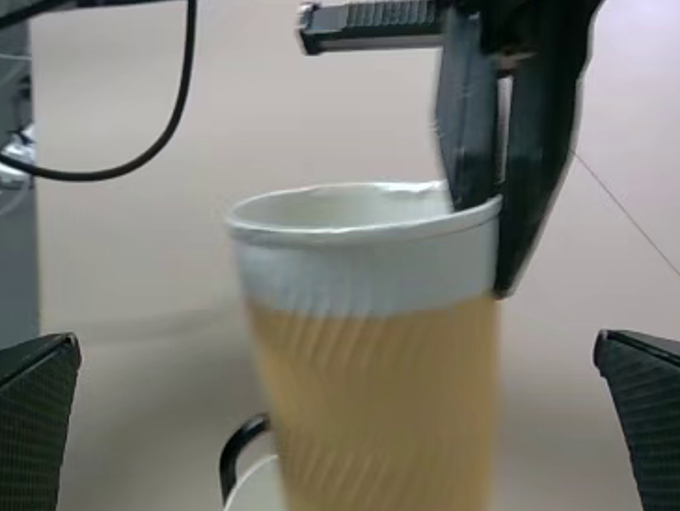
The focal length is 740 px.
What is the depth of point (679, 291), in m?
0.452
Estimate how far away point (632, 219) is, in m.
0.500
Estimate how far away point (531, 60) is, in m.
0.173
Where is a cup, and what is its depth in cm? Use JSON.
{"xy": [367, 278], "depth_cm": 16.5}
